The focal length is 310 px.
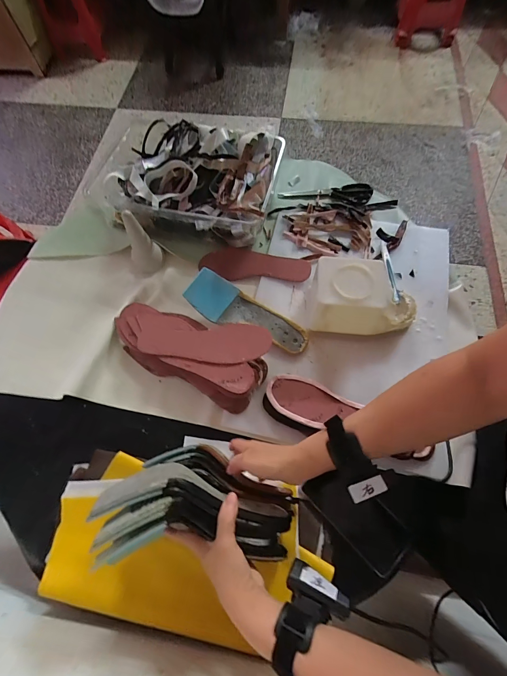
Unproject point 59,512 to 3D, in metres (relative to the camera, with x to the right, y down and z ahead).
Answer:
(-0.305, 0.274, 0.495)

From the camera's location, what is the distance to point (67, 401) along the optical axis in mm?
566

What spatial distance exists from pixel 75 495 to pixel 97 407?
14.2cm

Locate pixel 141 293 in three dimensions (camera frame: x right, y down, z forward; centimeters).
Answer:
(-22.6, -9.0, 63.3)

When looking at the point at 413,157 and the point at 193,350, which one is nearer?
the point at 193,350

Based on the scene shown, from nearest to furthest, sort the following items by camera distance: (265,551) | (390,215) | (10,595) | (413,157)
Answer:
(265,551) → (10,595) → (390,215) → (413,157)

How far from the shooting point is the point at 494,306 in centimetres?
139.4

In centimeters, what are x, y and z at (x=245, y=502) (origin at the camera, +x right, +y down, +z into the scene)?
(-1.1, 21.4, 40.9)

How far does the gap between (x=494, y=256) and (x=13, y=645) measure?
196.9cm

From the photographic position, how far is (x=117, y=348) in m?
0.604

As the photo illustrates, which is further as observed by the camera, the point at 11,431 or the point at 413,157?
the point at 413,157

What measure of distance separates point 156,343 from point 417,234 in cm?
59.7

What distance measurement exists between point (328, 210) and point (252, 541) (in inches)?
25.57

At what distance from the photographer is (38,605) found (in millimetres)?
460

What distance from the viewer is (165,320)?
582 millimetres

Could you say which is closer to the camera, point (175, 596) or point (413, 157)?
point (175, 596)

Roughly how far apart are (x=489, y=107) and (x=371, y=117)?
699 mm

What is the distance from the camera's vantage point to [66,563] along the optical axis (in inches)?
17.74

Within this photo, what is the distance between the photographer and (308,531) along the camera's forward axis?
18.74 inches

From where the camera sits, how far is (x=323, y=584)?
0.344m

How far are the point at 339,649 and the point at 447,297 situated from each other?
58.3cm

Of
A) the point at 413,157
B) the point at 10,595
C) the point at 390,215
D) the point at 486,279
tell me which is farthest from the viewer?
the point at 413,157

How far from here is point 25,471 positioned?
1.716 feet
